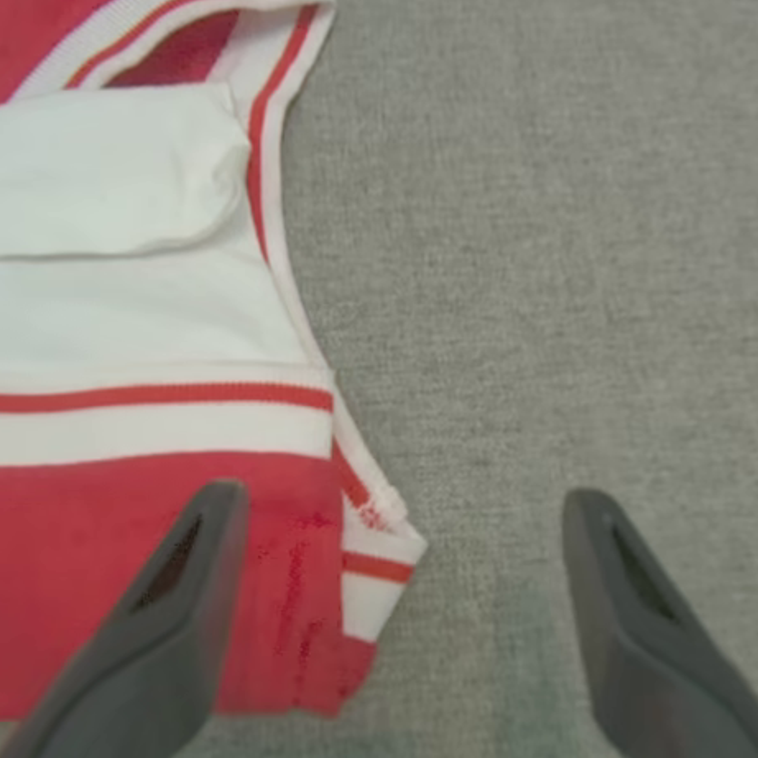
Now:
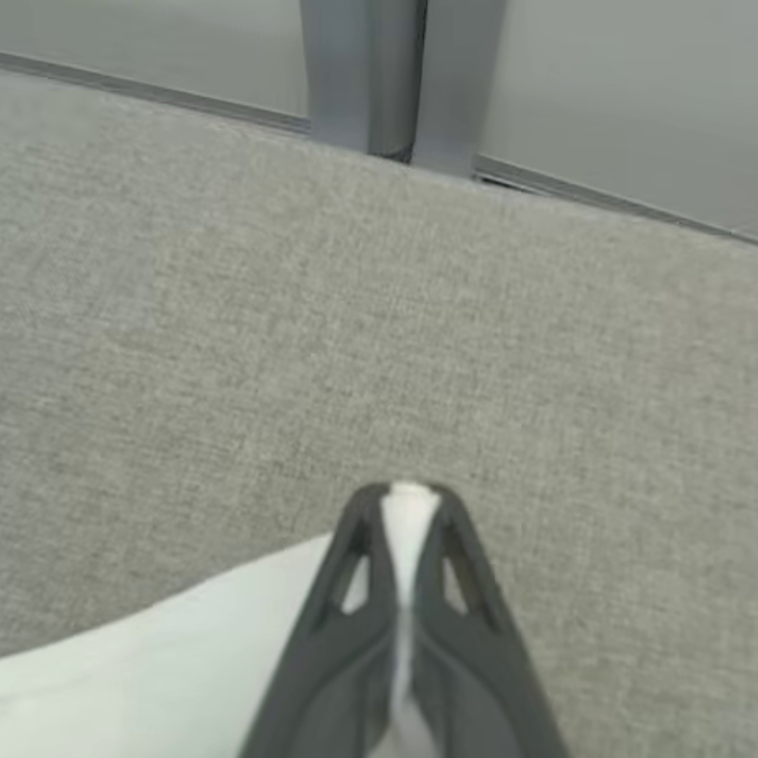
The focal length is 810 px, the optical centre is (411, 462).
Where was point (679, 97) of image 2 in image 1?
out of view
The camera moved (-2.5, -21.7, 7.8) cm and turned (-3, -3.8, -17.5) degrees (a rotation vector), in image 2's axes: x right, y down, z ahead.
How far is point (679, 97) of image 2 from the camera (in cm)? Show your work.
In image 1: out of view, so can't triangulate
Depth: about 43.0 cm
